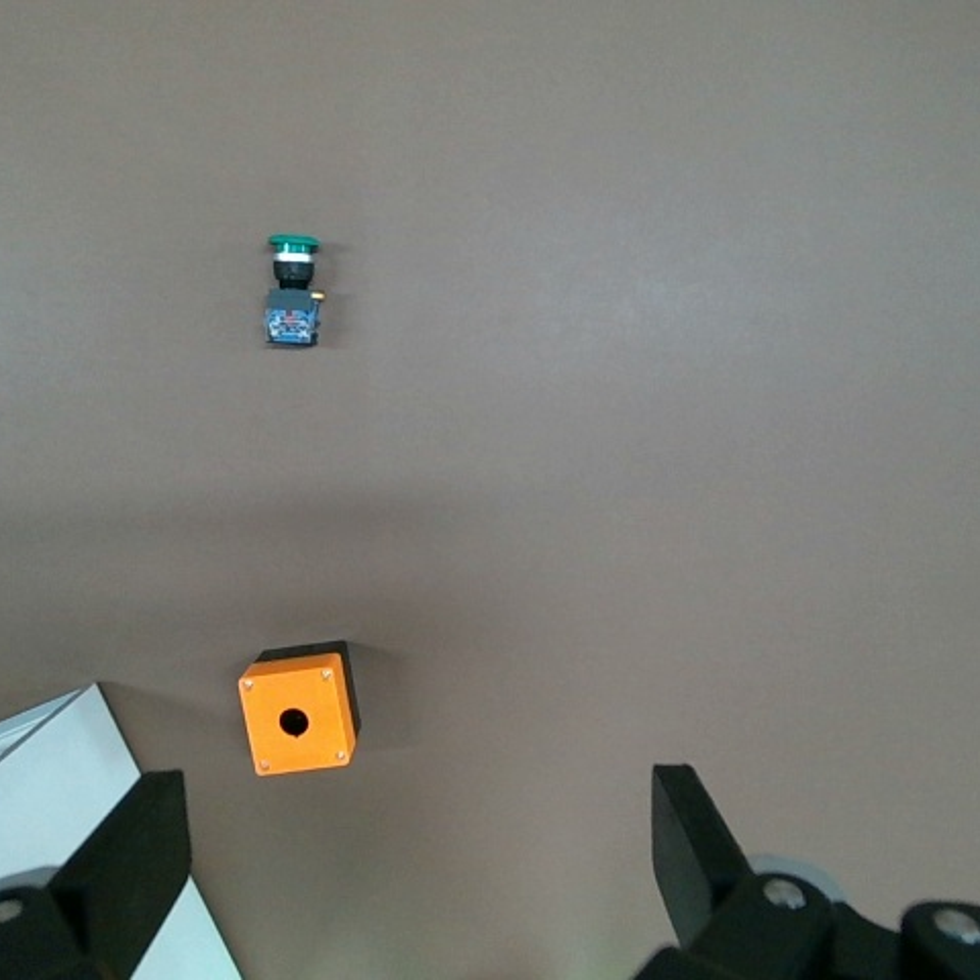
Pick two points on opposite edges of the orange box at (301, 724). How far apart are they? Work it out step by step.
Real size ≈ 9.3 cm
Endpoints: (292, 649), (307, 770)
Apparent size = sqrt((307 - 292)^2 + (770 - 649)^2) = 122 px
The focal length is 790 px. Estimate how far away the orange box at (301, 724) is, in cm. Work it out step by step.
Depth = focal length * real size / apparent size = 790 * 9.3 / 122 = 60.2 cm
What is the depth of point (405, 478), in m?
0.62
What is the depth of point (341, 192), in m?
0.59
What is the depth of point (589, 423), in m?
0.61
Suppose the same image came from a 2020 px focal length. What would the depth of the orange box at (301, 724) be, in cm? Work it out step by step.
Depth = focal length * real size / apparent size = 2020 * 9.3 / 122 = 154.0 cm
